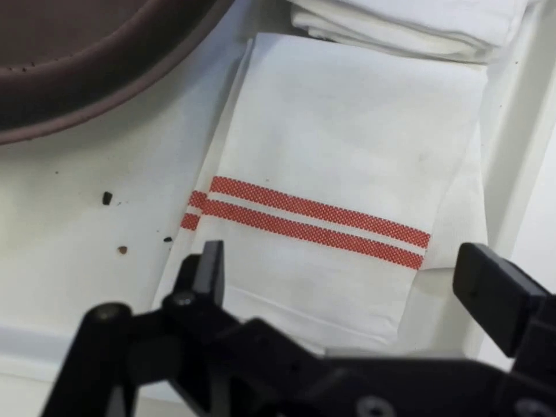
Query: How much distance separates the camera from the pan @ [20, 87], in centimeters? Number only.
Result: 22.5
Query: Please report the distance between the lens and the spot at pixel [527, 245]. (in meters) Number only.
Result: 0.305
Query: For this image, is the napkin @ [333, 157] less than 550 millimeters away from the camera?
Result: yes
